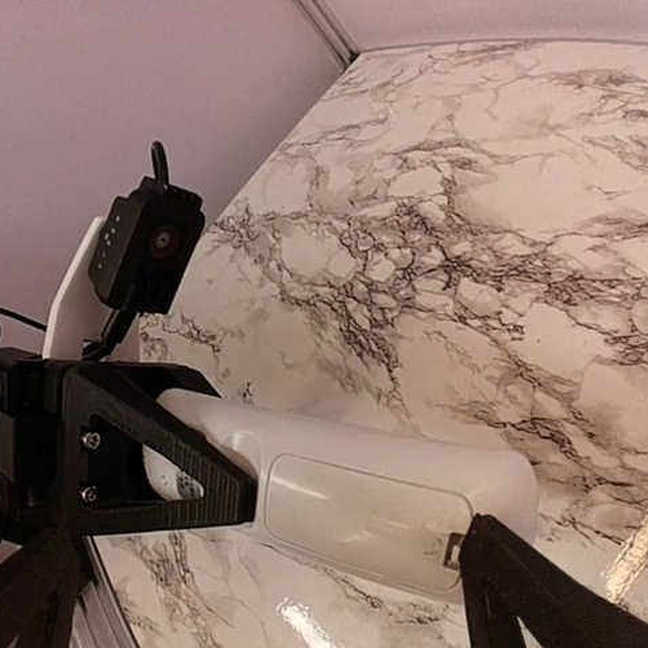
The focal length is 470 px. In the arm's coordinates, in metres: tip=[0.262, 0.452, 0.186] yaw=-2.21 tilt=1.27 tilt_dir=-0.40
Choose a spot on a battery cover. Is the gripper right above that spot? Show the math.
Battery cover: pixel (358, 504)
Going straight down, the gripper lands at: (346, 572)
Offset right in the image ≈ 0.011 m
Offset up in the image ≈ 0.016 m
Image right, in the arm's axes = (cos(yaw), sin(yaw)) = (cos(-2.21), sin(-2.21)) = (-0.597, -0.803)
Image up, in the arm's axes = (-sin(yaw), cos(yaw)) = (0.803, -0.597)
Move = offset right × image right + offset up × image up = 0.011 × (-0.597, -0.803) + 0.016 × (0.803, -0.597) = (0.006, -0.018) m
Goal = tip + move = (0.262, 0.452) + (0.006, -0.018) = (0.268, 0.434) m
Length of the move = √(0.006² + (-0.018)²) = 0.019 m
Lined up (within 0.02 m)? 0.019 < 0.02, so yes
